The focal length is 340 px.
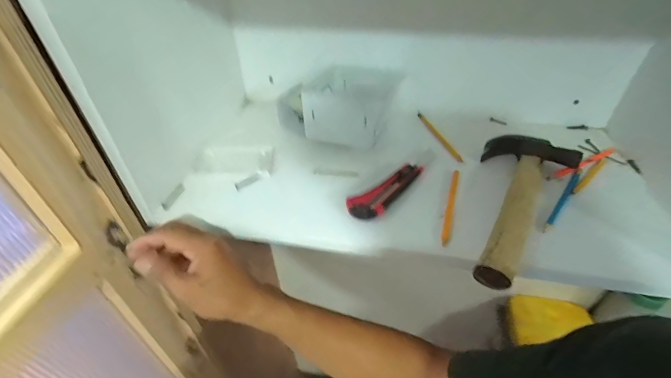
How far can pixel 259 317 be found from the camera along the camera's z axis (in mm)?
371

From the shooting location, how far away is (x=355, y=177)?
50.7 centimetres

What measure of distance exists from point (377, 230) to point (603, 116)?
17.86 inches

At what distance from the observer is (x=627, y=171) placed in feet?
1.587

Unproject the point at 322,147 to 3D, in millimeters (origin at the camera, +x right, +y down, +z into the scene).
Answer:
(-21, -66, 540)

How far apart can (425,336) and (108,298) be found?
3.042 feet

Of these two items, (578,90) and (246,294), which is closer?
(246,294)

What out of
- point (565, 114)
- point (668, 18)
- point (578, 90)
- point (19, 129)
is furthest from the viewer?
point (565, 114)

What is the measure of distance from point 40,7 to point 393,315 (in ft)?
3.473

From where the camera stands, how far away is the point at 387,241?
420mm

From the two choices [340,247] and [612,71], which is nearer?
[340,247]

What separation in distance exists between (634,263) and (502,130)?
302mm

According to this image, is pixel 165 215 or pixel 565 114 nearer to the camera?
pixel 165 215

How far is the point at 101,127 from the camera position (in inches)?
14.31

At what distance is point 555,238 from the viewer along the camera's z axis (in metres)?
0.395

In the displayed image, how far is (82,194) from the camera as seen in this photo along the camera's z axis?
0.364 metres

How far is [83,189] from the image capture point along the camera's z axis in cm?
36.3

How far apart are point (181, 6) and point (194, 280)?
36.7 cm

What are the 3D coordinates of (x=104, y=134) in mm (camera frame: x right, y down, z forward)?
(-252, -60, 370)

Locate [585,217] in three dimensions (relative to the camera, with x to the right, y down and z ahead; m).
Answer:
(0.309, 0.035, 0.418)

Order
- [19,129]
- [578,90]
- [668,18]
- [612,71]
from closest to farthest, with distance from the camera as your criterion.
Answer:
[19,129], [668,18], [612,71], [578,90]

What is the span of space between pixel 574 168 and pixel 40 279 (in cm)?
66.2

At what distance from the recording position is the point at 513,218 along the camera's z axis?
40.0cm
